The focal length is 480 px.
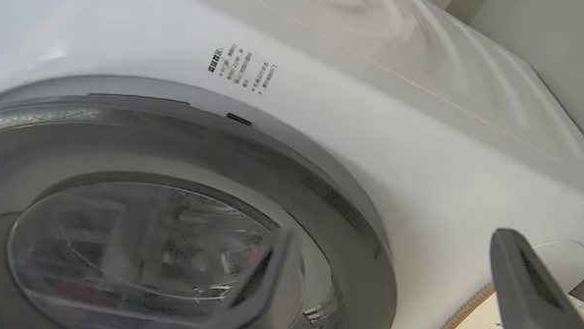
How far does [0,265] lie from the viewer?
0.525m

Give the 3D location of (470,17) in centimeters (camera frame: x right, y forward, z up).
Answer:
(40.6, 104.8, 33.9)

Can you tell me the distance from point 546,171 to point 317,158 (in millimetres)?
228

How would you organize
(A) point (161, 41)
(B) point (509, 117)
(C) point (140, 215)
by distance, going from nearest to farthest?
(A) point (161, 41), (B) point (509, 117), (C) point (140, 215)

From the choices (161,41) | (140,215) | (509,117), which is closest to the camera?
(161,41)

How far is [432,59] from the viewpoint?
508 mm

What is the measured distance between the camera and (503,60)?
66.5 cm

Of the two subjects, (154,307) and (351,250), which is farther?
(154,307)

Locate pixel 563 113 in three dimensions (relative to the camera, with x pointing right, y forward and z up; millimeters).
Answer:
(369, 605, 70)

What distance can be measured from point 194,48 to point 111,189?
0.189 m

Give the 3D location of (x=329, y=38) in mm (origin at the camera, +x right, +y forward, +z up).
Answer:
(33, 422, 110)

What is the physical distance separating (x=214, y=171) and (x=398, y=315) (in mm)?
310

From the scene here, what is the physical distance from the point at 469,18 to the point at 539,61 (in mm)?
319

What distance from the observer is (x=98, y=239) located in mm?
579

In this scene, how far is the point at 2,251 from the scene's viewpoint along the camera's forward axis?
0.514 metres

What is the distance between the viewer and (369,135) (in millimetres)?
421

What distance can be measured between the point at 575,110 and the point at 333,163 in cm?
44.6

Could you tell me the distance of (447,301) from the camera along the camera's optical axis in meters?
0.554

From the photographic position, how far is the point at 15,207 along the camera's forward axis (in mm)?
478

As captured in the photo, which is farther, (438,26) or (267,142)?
(438,26)

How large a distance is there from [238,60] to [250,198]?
11.7 cm

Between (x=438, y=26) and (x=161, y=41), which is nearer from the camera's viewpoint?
(x=161, y=41)

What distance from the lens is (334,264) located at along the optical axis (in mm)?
468
